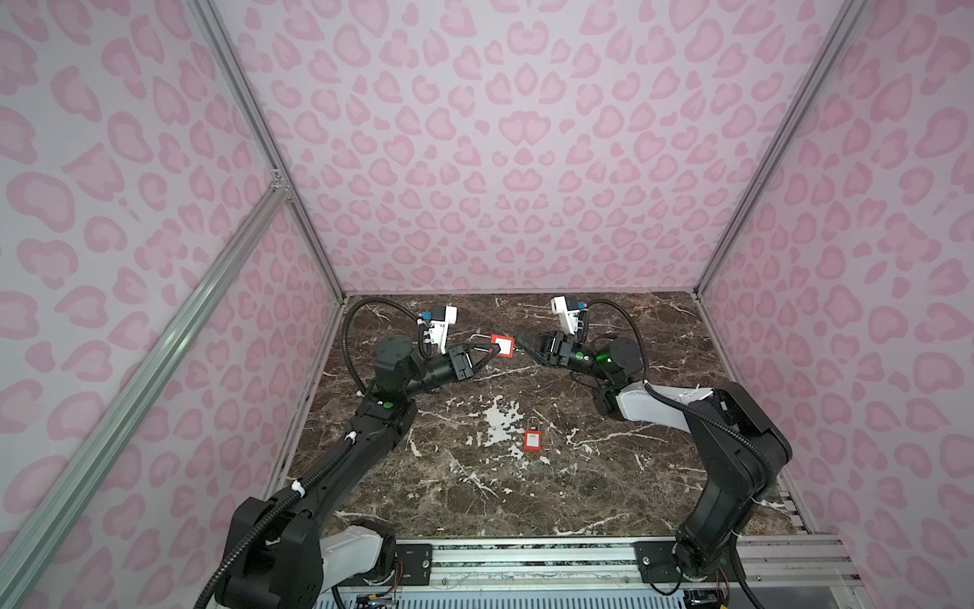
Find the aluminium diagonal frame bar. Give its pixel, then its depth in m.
(122, 401), 0.546 m
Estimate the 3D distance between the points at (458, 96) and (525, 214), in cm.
33.8
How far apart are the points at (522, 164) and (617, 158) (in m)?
0.234
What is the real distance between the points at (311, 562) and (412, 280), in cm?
91.6
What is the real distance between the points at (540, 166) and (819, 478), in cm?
95.0
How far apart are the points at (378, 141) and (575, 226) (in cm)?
55.8
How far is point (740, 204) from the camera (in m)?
1.020
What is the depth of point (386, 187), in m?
0.990
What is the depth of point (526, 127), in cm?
88.9
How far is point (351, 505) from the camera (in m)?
0.825
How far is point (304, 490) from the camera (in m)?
0.451
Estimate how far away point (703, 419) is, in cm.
49.9
